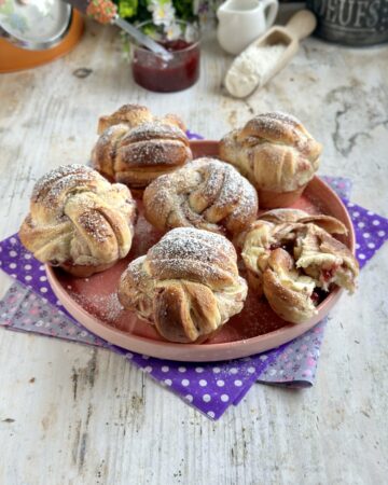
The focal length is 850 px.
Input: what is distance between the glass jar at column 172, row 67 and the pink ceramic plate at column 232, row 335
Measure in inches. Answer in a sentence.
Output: The distance of the glass jar at column 172, row 67 from the pink ceramic plate at column 232, row 335 is about 15.8 inches.
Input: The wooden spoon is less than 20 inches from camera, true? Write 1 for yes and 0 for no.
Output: 0
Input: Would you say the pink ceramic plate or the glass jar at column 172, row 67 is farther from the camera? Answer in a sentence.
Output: Given the pink ceramic plate and the glass jar at column 172, row 67, the farther one from the lens is the glass jar.
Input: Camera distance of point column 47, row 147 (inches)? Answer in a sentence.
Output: Measured from the camera, point column 47, row 147 is 35.8 inches away.
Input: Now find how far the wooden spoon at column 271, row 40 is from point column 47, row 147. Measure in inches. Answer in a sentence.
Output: Point column 47, row 147 and the wooden spoon at column 271, row 40 sit about 12.0 inches from each other.
